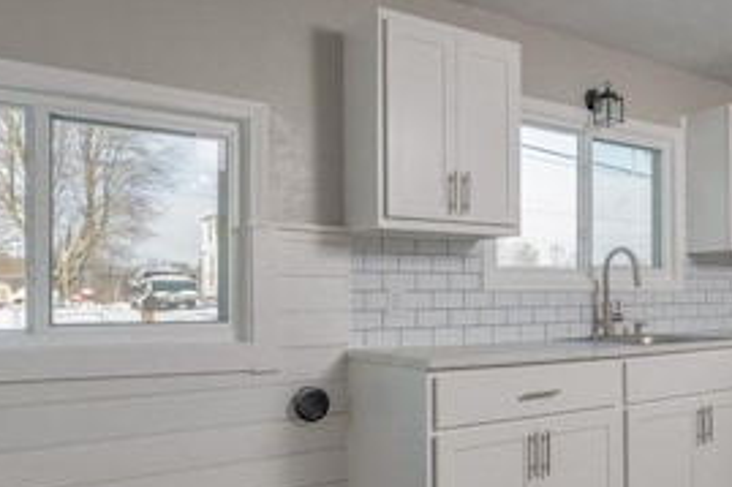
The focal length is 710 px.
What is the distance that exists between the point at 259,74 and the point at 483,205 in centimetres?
98

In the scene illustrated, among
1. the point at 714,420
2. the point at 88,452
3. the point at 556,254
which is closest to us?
the point at 88,452

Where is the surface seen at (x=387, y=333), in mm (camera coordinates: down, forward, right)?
(384, 3026, 117)

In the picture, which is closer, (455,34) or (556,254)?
(455,34)

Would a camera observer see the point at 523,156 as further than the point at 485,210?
Yes

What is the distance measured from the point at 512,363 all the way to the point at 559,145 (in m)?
1.54

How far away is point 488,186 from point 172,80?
1.21m

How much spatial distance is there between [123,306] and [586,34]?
2495 mm

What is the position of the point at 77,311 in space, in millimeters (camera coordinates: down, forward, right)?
(241, 2647, -926)

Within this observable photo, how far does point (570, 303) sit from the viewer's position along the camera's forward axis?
3.52 metres

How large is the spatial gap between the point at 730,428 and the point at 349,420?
1814mm

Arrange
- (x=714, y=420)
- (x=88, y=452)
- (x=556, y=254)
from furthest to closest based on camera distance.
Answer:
1. (x=556, y=254)
2. (x=714, y=420)
3. (x=88, y=452)

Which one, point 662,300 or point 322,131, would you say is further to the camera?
point 662,300

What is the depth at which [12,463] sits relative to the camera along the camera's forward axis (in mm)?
2446

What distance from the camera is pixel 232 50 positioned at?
2851 mm

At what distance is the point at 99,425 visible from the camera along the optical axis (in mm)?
2546

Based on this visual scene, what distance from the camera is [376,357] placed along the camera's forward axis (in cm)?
268

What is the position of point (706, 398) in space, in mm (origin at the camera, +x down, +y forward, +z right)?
(717, 2984, 1579)

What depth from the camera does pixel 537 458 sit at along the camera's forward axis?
253 cm

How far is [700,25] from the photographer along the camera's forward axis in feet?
10.9

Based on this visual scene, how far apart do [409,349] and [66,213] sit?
4.29ft

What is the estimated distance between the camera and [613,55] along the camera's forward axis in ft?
12.2

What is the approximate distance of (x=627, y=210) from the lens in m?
3.82
